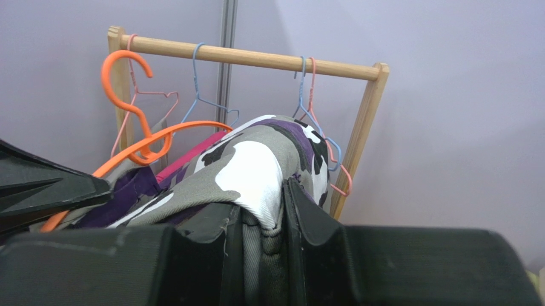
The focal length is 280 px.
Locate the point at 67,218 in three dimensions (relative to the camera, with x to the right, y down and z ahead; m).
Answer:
(-0.163, 0.054, 0.219)

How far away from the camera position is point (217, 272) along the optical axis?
6.4cm

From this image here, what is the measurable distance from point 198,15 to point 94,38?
0.30 meters

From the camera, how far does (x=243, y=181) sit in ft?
0.39

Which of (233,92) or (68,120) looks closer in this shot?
(68,120)

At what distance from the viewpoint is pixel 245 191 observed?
0.11 metres

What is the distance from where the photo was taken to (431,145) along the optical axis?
2.268 feet

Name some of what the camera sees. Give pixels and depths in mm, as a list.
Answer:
- camouflage trousers (252, 168): 127 mm

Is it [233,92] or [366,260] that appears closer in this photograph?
[366,260]

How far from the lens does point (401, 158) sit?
2.422ft

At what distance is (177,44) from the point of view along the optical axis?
19.59 inches

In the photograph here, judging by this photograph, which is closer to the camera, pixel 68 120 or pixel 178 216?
pixel 178 216

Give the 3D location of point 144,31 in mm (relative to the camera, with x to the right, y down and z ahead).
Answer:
(-290, -281, 634)

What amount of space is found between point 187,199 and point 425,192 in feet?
2.54

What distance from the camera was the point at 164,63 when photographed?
0.71 metres

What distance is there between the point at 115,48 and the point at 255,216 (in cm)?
49.7

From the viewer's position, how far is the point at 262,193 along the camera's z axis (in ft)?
0.37

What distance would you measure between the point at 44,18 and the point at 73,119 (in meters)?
0.19
